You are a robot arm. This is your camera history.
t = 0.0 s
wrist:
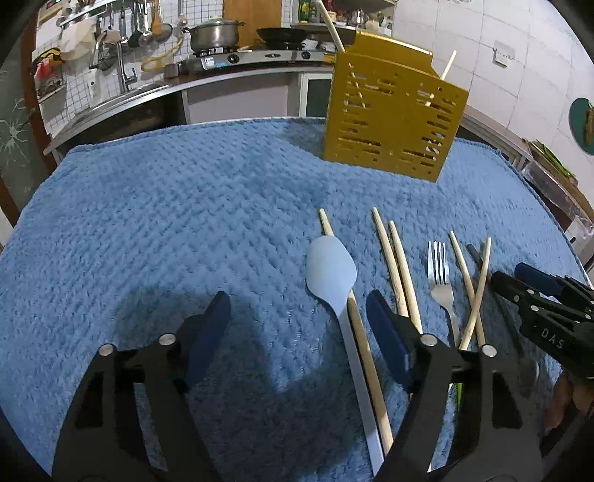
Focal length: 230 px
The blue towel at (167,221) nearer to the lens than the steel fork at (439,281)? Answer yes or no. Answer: No.
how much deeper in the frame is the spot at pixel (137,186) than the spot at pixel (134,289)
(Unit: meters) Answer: 0.078 metres.
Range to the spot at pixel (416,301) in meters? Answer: 0.143 metres.
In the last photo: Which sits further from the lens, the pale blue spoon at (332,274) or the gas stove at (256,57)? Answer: The gas stove.
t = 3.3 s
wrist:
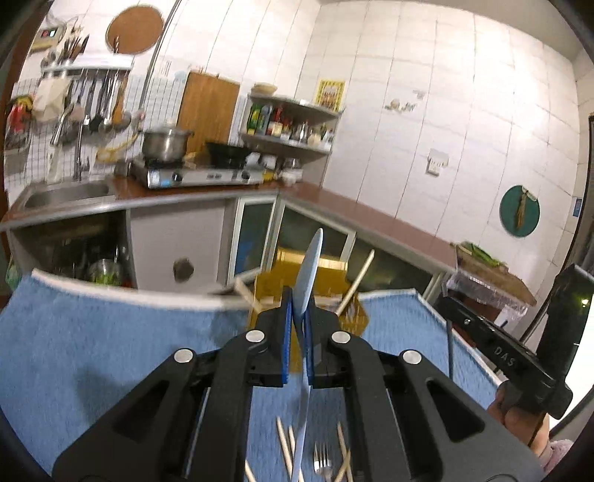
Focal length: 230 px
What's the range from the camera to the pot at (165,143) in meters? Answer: 0.897 metres.
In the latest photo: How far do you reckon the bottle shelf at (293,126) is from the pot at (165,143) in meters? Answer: 1.085 metres.
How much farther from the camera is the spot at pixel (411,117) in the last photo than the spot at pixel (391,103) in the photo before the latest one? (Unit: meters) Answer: 1.156 metres.
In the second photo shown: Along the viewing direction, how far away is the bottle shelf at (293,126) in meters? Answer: 1.690 metres.
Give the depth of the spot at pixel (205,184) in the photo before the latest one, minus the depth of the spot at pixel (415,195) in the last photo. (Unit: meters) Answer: -1.245 metres.
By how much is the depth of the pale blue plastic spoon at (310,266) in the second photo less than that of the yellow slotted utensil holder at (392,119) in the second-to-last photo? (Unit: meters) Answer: 0.099 metres.
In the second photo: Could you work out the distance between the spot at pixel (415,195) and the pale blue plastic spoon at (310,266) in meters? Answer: 1.621 metres.
